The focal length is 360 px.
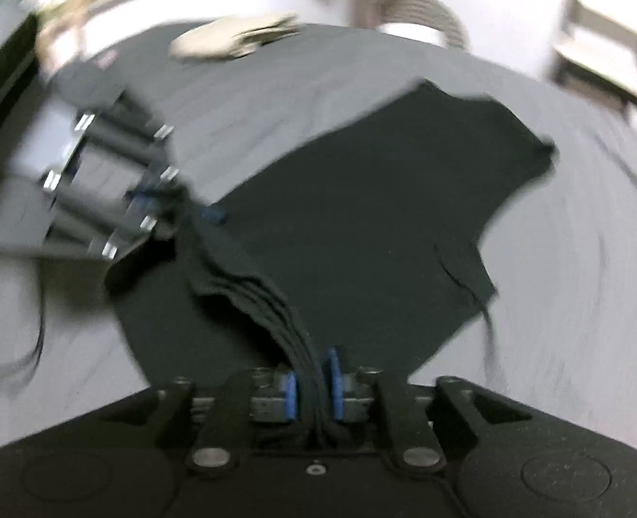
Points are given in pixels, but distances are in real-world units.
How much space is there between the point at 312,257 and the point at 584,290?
0.182 m

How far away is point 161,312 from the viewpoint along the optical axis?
0.577 ft

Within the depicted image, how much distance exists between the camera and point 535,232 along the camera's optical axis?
218mm

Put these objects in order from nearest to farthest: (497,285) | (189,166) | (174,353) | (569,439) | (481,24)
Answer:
1. (569,439)
2. (174,353)
3. (497,285)
4. (189,166)
5. (481,24)

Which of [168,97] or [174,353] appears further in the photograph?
[168,97]

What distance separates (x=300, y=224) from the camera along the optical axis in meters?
0.225

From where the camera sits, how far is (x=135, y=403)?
0.232 feet

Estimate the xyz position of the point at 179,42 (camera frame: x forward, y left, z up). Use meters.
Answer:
(0.501, 0.240, 0.380)

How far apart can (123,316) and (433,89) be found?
340 mm

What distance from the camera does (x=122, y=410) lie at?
67 mm

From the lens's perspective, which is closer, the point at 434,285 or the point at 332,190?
the point at 434,285

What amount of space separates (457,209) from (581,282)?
102 millimetres

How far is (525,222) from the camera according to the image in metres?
0.224

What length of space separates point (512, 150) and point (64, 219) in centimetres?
32.1

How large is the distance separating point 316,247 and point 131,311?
0.385 ft

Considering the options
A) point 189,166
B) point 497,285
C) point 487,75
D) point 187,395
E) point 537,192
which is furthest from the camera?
point 487,75

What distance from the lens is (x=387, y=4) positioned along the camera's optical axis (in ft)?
4.392

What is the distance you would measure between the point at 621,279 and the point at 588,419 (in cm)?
11.5

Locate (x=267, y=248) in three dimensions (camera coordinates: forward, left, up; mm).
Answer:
(217, 31, 7)

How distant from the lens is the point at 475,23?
1188 millimetres

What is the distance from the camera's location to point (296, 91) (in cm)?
36.4

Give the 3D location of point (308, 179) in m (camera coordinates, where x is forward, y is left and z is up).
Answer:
(0.252, 0.007, 0.057)

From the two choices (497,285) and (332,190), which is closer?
(497,285)
